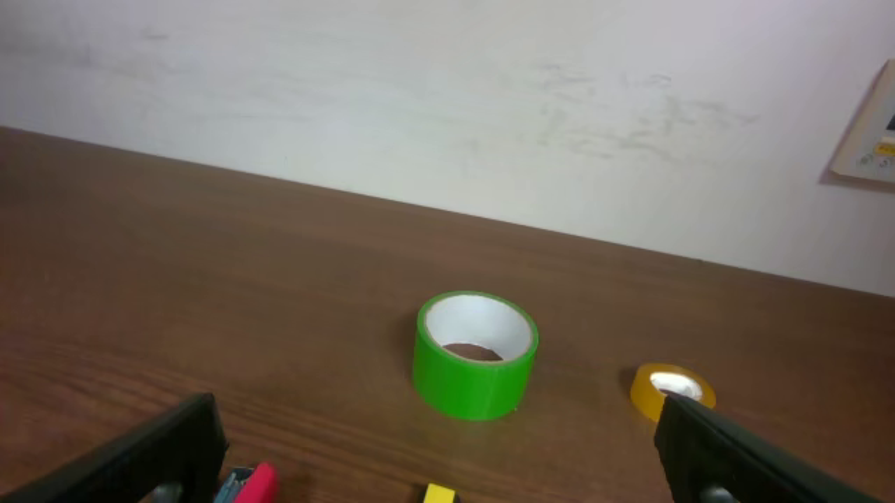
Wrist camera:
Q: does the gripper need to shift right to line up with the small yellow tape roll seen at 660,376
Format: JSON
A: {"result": true}
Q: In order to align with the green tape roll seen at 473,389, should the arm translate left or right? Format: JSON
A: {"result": "right"}
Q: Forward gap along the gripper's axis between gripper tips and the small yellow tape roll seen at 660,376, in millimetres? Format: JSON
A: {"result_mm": 214}
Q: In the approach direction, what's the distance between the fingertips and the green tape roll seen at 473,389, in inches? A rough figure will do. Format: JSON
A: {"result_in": 7}
